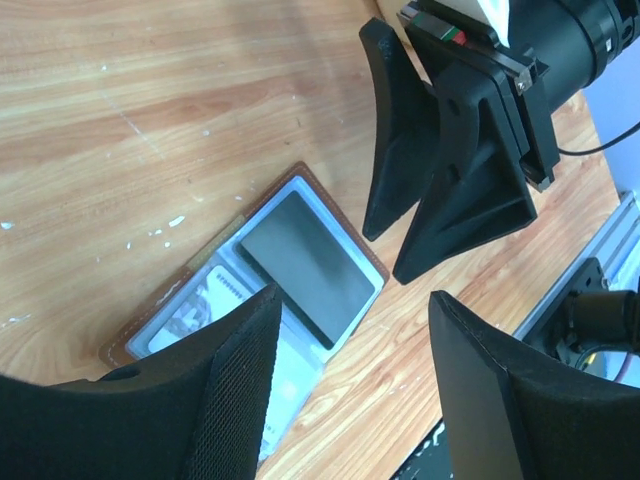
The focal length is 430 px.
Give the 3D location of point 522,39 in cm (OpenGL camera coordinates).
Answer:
(8.5, 8.5, -17.5)

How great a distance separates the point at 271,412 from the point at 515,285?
11.03 inches

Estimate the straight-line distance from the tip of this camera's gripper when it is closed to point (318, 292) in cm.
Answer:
11.5

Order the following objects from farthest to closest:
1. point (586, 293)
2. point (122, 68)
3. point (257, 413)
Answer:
point (586, 293)
point (122, 68)
point (257, 413)

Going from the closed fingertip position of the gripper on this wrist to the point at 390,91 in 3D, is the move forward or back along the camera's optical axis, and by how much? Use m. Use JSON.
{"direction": "forward", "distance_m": 0.059}

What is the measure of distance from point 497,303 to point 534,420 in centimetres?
35.0

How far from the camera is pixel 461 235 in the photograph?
0.745 ft

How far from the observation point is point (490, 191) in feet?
0.687

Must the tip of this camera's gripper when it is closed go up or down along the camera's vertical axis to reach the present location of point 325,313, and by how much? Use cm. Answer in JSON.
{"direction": "down", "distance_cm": 2.4}

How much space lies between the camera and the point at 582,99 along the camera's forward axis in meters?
0.558

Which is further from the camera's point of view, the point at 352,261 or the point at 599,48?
the point at 352,261

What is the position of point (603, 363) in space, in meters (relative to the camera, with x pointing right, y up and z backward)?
(0.334, -0.146, -0.476)

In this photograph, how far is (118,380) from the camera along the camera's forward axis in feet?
0.245

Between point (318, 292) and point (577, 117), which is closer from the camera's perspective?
point (318, 292)

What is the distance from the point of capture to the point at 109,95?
0.739 ft

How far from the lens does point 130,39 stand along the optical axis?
9.25 inches

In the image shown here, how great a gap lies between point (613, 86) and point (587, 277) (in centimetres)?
30.7

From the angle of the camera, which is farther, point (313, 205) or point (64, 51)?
point (313, 205)

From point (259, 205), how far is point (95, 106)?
9.5 centimetres

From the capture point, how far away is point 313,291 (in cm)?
26.0

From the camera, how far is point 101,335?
0.681ft

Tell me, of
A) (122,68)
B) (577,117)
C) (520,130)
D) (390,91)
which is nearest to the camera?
(520,130)

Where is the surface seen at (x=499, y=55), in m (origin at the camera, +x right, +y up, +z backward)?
(0.068, 0.070, -0.158)

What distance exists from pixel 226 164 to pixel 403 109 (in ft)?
0.348

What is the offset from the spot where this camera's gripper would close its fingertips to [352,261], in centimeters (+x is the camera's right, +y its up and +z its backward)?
(0.9, 0.6, -13.1)

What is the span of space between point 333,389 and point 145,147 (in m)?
0.178

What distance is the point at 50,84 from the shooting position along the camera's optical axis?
0.694ft
